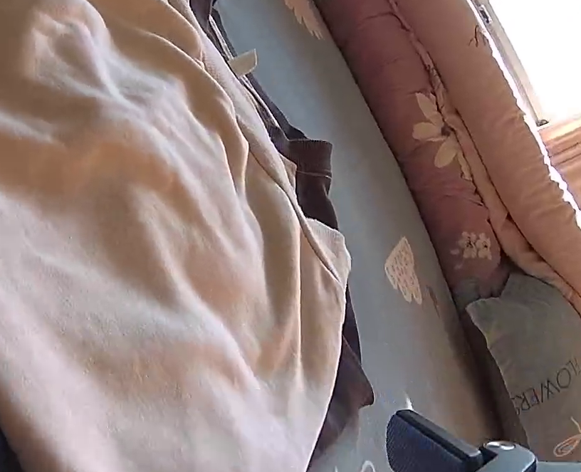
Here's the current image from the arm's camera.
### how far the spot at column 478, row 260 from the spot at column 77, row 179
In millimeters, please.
Approximately 701 mm

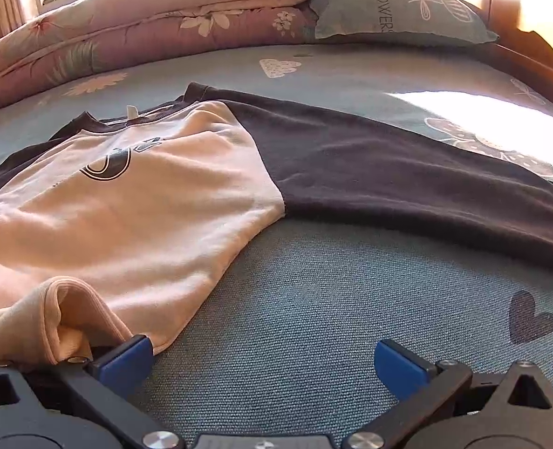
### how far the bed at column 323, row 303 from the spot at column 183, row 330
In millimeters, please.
Approximately 73 mm

